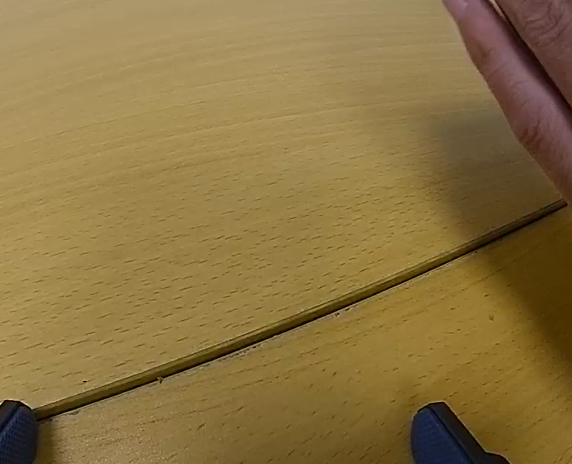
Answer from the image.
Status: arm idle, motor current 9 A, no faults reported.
### Range to the surface at (x=22, y=352)? [mm] Tell me briefly.
Maybe 114 millimetres.

### i need the depth for the surface at (x=359, y=360)
[mm] Tell me briefly.
133 millimetres from the camera.

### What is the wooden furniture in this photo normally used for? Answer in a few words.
Working or placing things on

### Judging by depth only, is the table at pixel (x=158, y=152) nearer to the viewer than the surface at (x=128, y=1)?
yes

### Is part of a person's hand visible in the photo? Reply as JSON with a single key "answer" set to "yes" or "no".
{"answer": "yes"}

### Need the closer of the surface at (x=323, y=408) and the surface at (x=199, y=147) to the camera. Tell me briefly.
It looks like the surface at (x=323, y=408) is nearer.

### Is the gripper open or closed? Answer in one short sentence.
The gripper is open.

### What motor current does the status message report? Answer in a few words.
9 A

